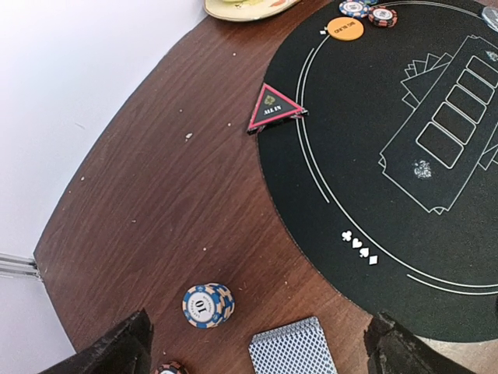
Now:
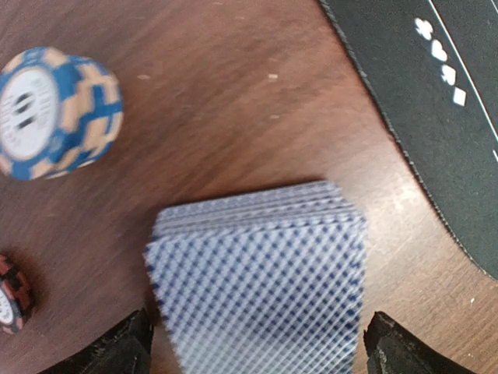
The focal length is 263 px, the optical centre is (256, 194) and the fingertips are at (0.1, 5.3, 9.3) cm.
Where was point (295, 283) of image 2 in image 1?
[304, 357]
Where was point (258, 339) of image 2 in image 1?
out of view
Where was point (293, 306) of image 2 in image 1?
[306, 366]
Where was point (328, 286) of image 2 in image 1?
[317, 357]
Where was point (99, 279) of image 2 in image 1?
[229, 366]
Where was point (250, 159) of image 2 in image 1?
[283, 313]
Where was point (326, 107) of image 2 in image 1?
[307, 289]
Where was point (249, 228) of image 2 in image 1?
[285, 336]
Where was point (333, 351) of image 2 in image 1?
out of view
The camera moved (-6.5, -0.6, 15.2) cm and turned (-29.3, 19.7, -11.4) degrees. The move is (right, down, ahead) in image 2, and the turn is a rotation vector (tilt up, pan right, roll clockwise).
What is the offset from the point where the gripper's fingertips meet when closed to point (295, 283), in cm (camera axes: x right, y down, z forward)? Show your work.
Same point in image 1: (304, 357)
Lens distortion: large, but it has little effect on this depth
Corrected for the turn = (304, 357) rotated by (29.3, -19.7, 11.4) degrees = (195, 203)
Parallax in x = 195 - 295 = -100 px
Pixels from centre = 195 - 256 = -61 px
Depth = (focal length × move right - pixels from centre × move ahead) / parallax = (263 × (-6.5) - (-61) × 15.2) / (-100) = (-1709.5 - (-927.2)) / (-100) = -782.3 / (-100) = 7.8 cm
Right of the camera = (x - centre x) × depth / focal length = (295 - 256) × 7.8 / 263 = 1.2 cm
Down from the camera = (y - centre y) × depth / focal length = (283 - 194) × 7.8 / 263 = 2.6 cm
Offset = (right, down, depth) - fingertips = (1.2, 2.6, 7.8) - (0.1, 5.3, 9.3) = (1.1, -2.7, -1.5) cm
Would the fingertips close on that exact spot? no
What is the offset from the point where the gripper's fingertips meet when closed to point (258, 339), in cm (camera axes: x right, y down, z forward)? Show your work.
Same point in image 1: out of view, so can't triangulate
Depth by eye ≈ 8.0 cm
Right of the camera ≈ 0.1 cm
Down from the camera ≈ 4.9 cm
Offset = (right, down, depth) - fingertips = (0.1, 4.9, 8.0) - (0.1, 5.3, 9.3) = (0.0, -0.4, -1.3) cm
Would the fingertips close on that exact spot? yes
